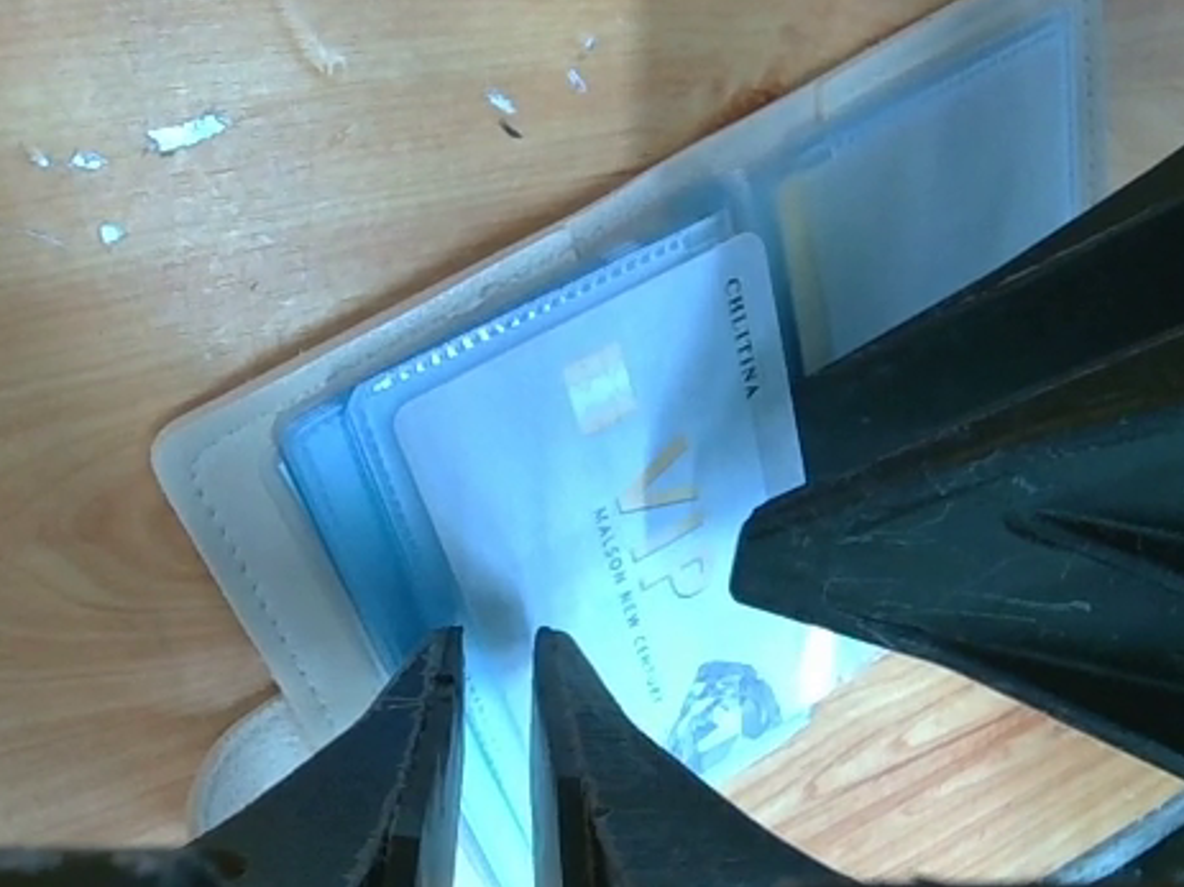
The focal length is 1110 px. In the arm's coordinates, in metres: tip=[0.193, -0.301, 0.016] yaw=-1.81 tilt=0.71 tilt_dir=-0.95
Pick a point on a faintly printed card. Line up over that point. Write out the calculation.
Faintly printed card: at (599, 451)
Where the gripper would land: (454, 616)
Gap right in the picture ≈ 0.017 m
Gap up in the picture ≈ 0.025 m
Picture right, in the arm's axes = (cos(yaw), sin(yaw)) = (cos(-1.81), sin(-1.81)) = (-0.237, -0.972)
Picture up, in the arm's axes = (-sin(yaw), cos(yaw)) = (0.972, -0.237)
Move = gap right · picture right + gap up · picture up = 0.017 · (-0.237, -0.972) + 0.025 · (0.972, -0.237) = (0.020, -0.022) m
Goal = tip + move = (0.193, -0.301) + (0.020, -0.022) = (0.213, -0.323) m
Distance to move = √(0.020² + (-0.022)²) = 0.030 m
Lined up to begin with (within 0.02 m)? 0.030 ≥ 0.02, so no
